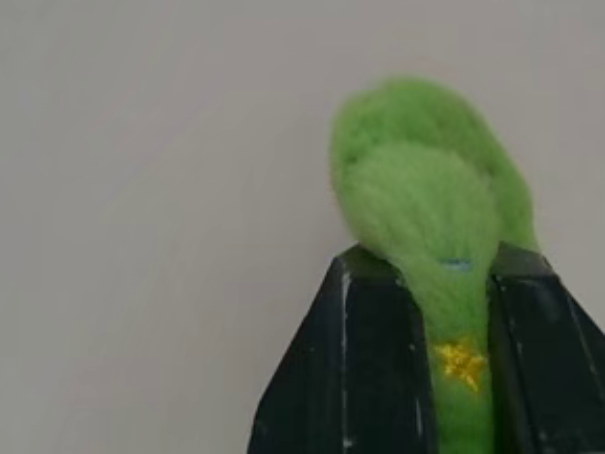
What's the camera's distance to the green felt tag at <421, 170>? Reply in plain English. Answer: 4 inches.
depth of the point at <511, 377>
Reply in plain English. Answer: 3 inches.
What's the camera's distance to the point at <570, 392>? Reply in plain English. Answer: Around 3 inches.
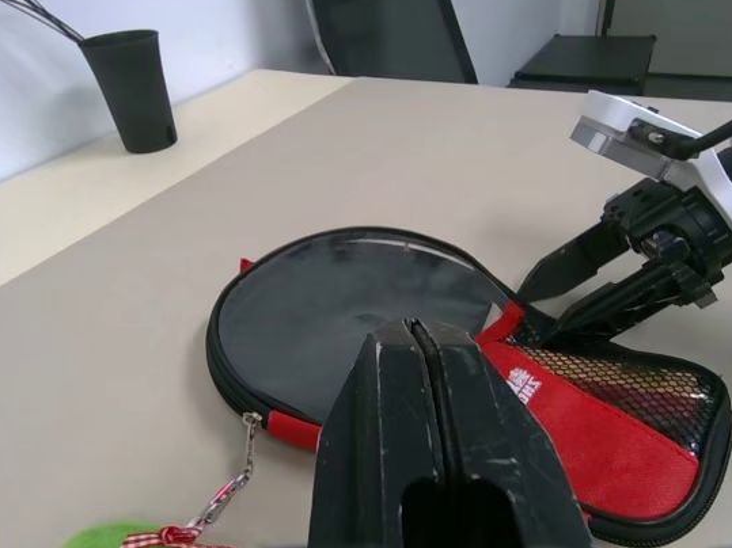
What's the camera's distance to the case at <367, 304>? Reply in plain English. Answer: 13 inches.
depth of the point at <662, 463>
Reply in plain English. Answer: 9 inches.
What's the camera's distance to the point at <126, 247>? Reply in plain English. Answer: Around 18 inches.
